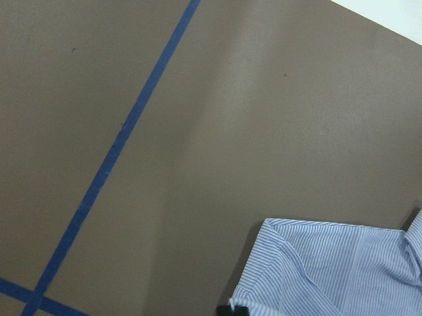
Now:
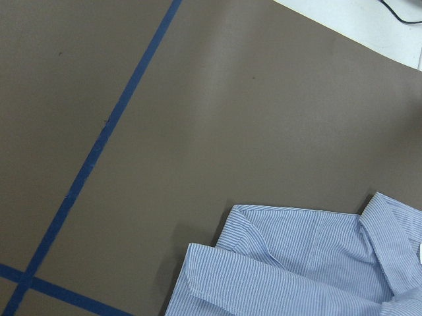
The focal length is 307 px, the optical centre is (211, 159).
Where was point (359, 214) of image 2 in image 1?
[405, 230]
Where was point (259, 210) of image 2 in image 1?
[292, 225]
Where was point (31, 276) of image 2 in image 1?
[41, 296]
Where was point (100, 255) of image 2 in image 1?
[115, 274]
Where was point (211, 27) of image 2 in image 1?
[238, 19]
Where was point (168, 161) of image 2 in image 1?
[190, 169]
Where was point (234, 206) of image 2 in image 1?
[265, 220]
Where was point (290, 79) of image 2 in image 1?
[326, 76]
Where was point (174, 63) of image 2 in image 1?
[197, 59]
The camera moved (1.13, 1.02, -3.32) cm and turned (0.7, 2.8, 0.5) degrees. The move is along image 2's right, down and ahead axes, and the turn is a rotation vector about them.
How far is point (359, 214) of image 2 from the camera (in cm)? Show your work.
Match in image 1: (405, 230)
Lens distortion: small
Without the rotation = (405, 230) rotated by (-0.7, -2.8, -0.5) degrees = (386, 230)
Shift in x = 386 - 359 = 27 px
Pixels from centre = 386 - 211 = 175 px
Depth = (focal length * move right - pixels from centre * move ahead) / shift = (307 * 1.13 - 175 * (-3.32)) / 27 = (346.91 - (-581)) / 27 = 927.91 / 27 = 34.4 cm
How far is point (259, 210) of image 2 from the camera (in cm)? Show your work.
Match in image 1: (292, 225)
Lens distortion: small
Without the rotation = (292, 225) rotated by (-0.7, -2.8, -0.5) degrees = (277, 228)
Shift in x = 277 - 259 = 18 px
Pixels from centre = 277 - 211 = 66 px
Depth = (focal length * move right - pixels from centre * move ahead) / shift = (307 * 1.13 - 66 * (-3.32)) / 18 = (346.91 - (-219.12)) / 18 = 566.03 / 18 = 31.4 cm
